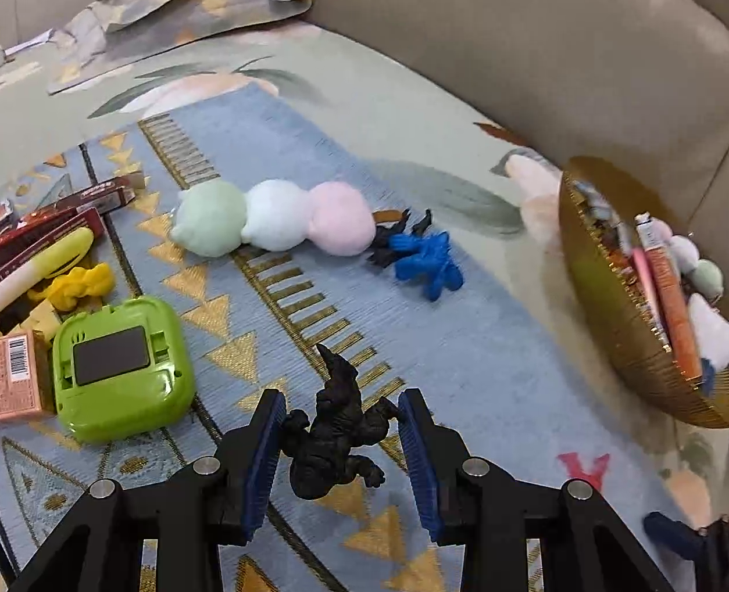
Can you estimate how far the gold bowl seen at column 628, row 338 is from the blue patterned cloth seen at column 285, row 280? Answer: ~19.8 centimeters
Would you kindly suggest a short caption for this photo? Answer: Gripper holding a small black figure
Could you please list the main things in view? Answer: There is a black gripper holding a small black figure, a bright green gadget, pastel balls joined in a row, a small blue figure, assorted small items and a full gold bowl, with a blue patterned cloth underneath.
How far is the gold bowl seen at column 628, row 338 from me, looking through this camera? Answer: ~16.2 centimeters
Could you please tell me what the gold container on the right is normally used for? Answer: It is a bowl, normally used for holding food or small items.
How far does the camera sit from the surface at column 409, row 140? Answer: ~32.1 centimeters
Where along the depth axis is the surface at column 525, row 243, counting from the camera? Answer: ~27.0 centimeters
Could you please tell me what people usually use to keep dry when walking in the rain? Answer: An umbrella or a raincoat
